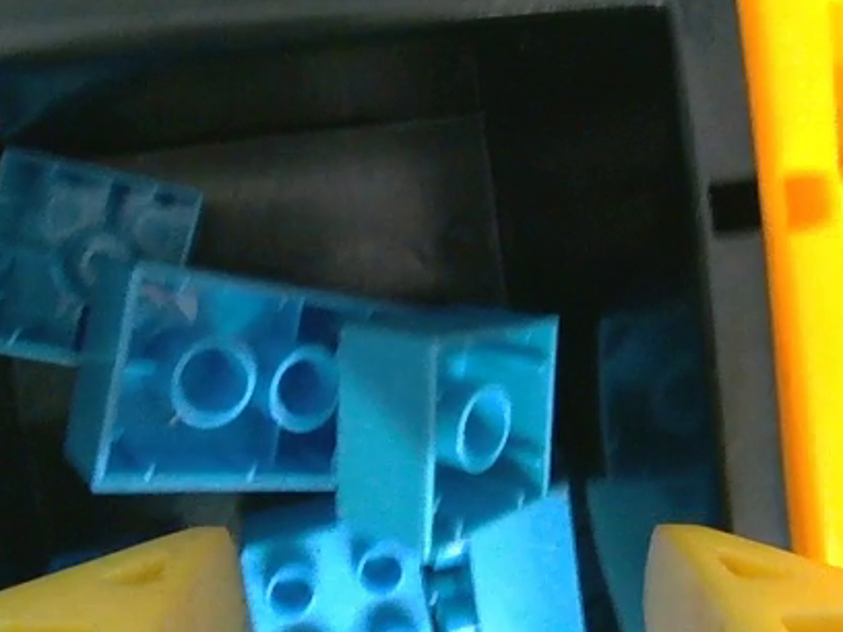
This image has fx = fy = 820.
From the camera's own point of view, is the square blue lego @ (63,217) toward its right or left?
left
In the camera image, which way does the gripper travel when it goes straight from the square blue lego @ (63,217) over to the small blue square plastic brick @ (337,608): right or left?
right
